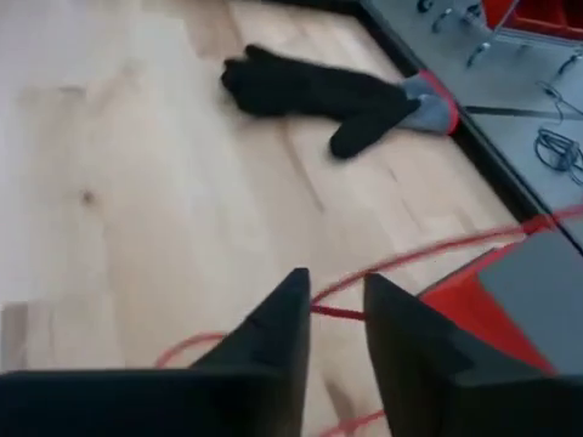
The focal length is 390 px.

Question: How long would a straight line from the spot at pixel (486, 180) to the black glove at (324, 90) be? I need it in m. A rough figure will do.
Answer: around 0.17 m

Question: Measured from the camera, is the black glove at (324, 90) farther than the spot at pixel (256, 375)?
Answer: yep

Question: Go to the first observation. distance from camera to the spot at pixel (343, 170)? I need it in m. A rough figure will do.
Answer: around 0.30 m

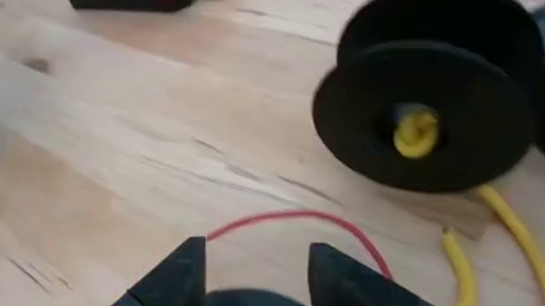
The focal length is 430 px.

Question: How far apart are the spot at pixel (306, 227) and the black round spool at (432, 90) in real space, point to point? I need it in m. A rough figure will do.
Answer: around 0.07 m

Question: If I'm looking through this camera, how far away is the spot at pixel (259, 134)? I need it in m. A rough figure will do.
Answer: around 0.21 m

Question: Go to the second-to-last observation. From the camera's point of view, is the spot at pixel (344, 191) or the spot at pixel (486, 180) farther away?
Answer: the spot at pixel (486, 180)

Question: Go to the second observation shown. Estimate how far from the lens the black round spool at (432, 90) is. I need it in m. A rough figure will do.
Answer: around 0.14 m

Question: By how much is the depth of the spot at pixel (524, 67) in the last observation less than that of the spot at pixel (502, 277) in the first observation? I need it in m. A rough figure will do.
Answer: 0.05 m

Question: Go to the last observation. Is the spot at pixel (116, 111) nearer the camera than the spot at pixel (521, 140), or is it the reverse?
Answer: the spot at pixel (521, 140)

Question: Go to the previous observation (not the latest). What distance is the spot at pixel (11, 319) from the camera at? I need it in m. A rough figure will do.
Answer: around 0.17 m

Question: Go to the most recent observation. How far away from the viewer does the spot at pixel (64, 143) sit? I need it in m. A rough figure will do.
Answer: around 0.23 m

